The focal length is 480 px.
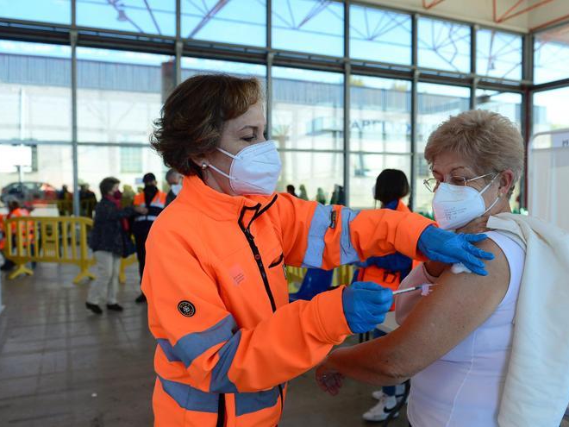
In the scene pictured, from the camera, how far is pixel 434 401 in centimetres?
124

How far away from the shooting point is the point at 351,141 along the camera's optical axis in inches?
386

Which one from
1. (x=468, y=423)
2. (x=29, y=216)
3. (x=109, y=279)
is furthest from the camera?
(x=29, y=216)

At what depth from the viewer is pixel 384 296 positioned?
0.86m

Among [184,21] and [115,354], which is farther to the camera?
[184,21]

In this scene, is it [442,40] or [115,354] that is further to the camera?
[442,40]

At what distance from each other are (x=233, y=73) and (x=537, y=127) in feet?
38.3

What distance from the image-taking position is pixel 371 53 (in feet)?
32.0

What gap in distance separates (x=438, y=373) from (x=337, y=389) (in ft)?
1.35

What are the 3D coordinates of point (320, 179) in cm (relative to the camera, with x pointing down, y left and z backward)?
(-69, -74, -972)

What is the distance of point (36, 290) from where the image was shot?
21.9ft

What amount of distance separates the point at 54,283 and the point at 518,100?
10618mm

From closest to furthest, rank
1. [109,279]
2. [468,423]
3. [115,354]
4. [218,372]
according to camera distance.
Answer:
[218,372]
[468,423]
[115,354]
[109,279]

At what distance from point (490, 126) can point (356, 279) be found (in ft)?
8.79

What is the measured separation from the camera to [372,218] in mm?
1372

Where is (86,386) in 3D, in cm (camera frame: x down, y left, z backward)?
(125, 143, -351)

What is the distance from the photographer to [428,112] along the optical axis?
1040 cm

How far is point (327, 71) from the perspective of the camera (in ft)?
31.6

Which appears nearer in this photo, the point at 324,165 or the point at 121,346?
the point at 121,346

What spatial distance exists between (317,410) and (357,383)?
0.57 meters

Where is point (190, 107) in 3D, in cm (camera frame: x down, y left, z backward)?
(-25, 22, -113)

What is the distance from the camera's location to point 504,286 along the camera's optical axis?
3.58 ft

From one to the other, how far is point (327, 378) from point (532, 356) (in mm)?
664
